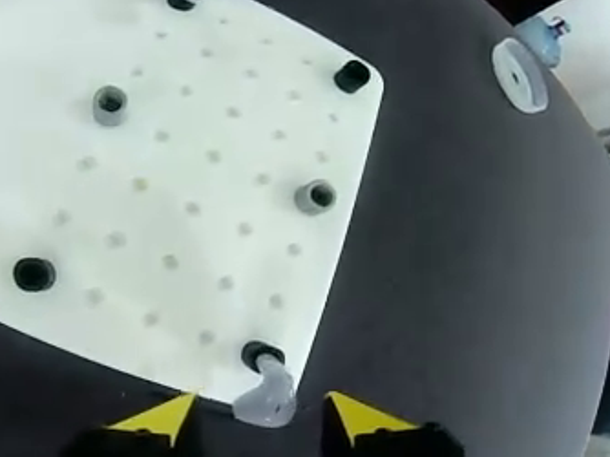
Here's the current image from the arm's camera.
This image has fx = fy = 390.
> the depth at the small pale earbud at (x=265, y=399)?
0.099 meters
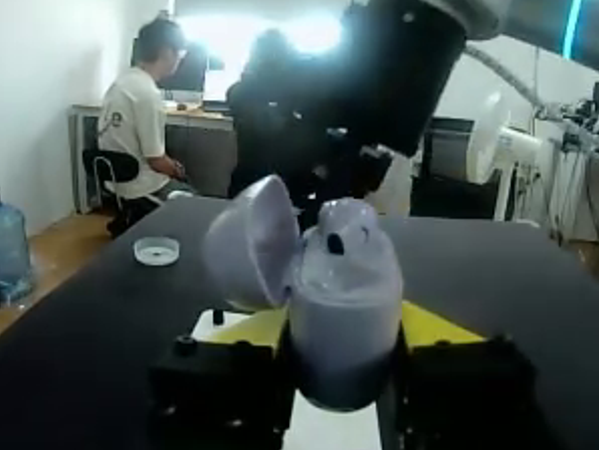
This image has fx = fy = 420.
> the depth at the pale lavender-grey plastic earbud case at (x=342, y=282)?
0.093 meters
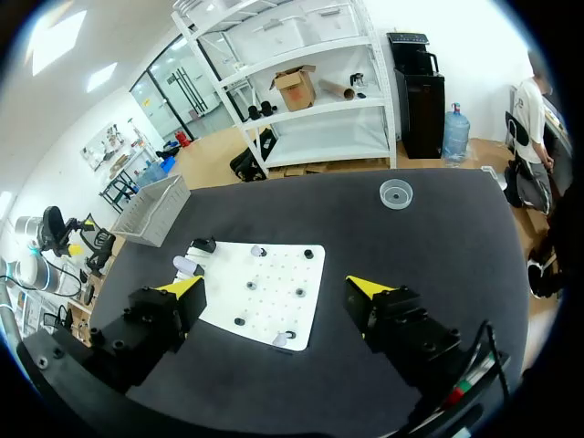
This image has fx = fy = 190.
> the depth at the board at (x=275, y=275)?
0.285 meters
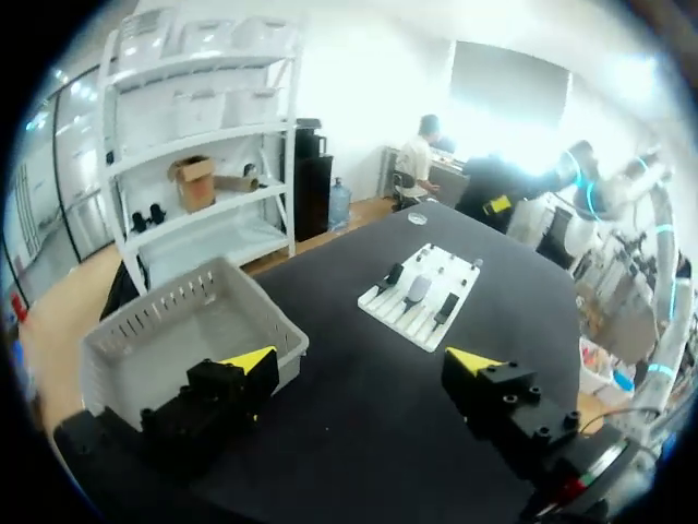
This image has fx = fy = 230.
> the depth at the board at (x=406, y=317)?
0.377 meters
